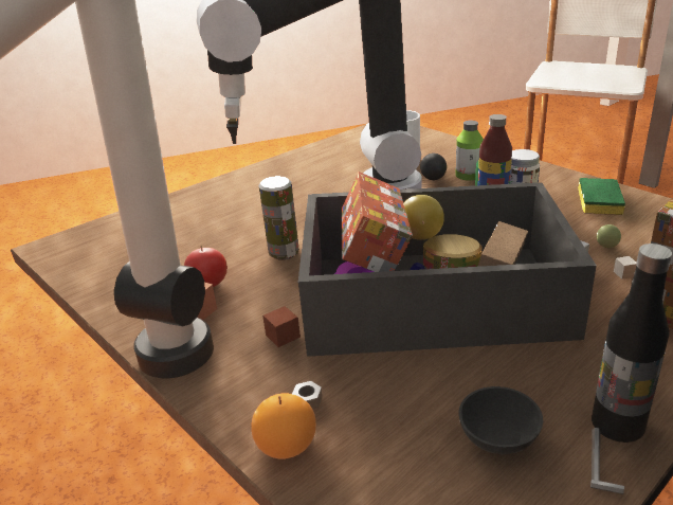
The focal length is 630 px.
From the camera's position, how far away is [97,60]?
26.78 inches

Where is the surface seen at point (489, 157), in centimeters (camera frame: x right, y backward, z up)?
(27.2, -111.2, 17.0)

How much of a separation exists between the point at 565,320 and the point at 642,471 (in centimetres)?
22.9

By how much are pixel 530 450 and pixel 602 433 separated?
8.8cm

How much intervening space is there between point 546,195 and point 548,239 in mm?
74

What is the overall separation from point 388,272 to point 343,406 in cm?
17.5

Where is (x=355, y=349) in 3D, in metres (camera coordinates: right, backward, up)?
(0.025, -0.855, -0.131)

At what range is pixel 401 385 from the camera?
0.796 m

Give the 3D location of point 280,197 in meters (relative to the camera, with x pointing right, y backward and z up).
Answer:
(-0.088, -1.027, 0.088)

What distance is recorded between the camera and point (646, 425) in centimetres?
68.4

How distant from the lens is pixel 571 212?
1.168m

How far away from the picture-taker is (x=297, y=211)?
1246 millimetres

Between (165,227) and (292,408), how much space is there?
0.876 ft

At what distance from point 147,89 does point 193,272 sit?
23.1 centimetres

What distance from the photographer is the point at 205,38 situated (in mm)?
1011

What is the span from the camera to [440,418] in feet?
2.432

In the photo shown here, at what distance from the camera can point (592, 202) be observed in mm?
1145

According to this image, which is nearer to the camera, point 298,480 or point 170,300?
point 298,480

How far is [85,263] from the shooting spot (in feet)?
3.691
